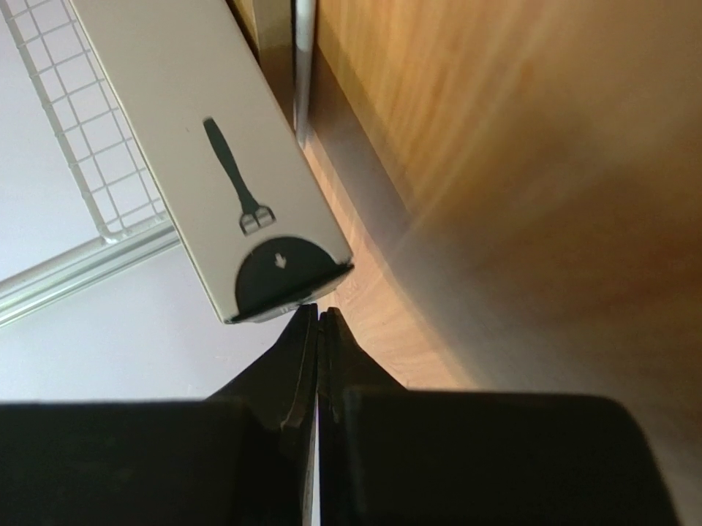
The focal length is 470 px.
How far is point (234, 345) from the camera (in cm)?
65.9
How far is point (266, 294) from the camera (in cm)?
10.2
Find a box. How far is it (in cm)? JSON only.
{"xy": [262, 238], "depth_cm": 10.3}
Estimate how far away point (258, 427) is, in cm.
4.2
